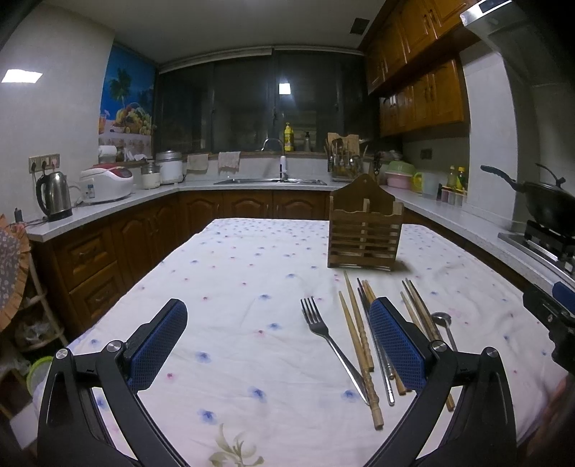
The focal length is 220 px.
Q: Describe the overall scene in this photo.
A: This is a kitchen with a large table covered by a white patterned cloth, on which utensils and a wooden holder are set out. Counters with dark wooden cabinets run around the room, holding a kettle, other appliances and a sink beneath a dark window. A stove with a pan is on the right, and black gripper fingers show at the bottom of the view.
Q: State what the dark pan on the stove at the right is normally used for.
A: It is used for cooking food, such as frying or stir-frying.
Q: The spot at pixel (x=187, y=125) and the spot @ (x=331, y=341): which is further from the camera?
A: the spot at pixel (x=187, y=125)
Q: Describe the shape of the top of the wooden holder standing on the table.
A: Peaked, like a gabled roof
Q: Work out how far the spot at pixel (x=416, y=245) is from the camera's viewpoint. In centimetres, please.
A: 52.8 cm
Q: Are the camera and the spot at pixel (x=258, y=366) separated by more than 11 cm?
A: yes
